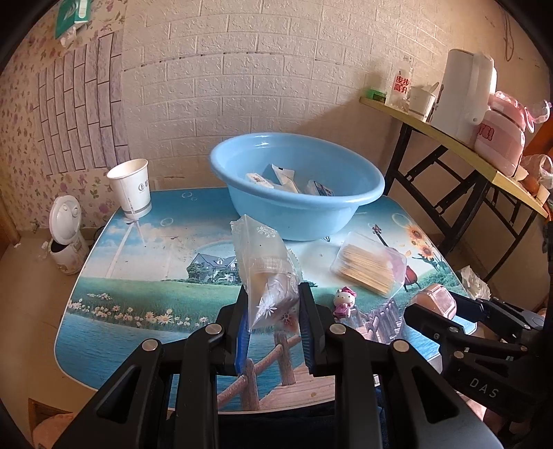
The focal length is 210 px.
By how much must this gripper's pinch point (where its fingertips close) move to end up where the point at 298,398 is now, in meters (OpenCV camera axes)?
(0.020, 0.106, 0.012)

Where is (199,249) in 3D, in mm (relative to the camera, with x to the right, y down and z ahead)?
(-100, 20, 264)

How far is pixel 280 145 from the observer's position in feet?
1.264

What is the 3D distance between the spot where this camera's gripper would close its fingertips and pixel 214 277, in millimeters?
127

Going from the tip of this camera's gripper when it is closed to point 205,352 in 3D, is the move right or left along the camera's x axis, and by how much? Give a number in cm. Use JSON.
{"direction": "left", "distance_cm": 2.4}

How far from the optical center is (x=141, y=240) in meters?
0.266

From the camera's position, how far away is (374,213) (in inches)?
14.96

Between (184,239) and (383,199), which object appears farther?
(383,199)

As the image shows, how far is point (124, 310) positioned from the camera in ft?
0.595

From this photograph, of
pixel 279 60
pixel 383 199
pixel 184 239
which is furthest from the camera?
pixel 279 60

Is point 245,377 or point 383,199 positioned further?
point 383,199

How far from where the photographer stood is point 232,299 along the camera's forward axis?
0.215 m

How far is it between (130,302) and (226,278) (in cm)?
12.0

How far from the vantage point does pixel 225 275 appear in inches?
9.41

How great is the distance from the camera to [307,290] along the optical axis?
0.108m

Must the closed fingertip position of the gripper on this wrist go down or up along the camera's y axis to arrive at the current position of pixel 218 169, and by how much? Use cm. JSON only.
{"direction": "up", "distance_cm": 10.9}

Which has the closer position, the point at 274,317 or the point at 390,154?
the point at 274,317

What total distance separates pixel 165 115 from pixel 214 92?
0.199m

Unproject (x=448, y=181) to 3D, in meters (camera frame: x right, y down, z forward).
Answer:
(0.549, -0.167, 0.499)

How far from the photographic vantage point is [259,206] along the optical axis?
0.243 metres

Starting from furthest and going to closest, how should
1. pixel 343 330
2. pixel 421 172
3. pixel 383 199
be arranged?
pixel 421 172
pixel 383 199
pixel 343 330

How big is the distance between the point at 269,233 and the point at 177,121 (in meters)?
0.730

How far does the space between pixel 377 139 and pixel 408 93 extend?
251 millimetres

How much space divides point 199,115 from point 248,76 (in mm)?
216

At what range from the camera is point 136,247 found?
255 millimetres

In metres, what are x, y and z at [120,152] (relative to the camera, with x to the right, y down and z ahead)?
(-0.635, -0.335, 0.653)

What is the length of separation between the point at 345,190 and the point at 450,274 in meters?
0.244
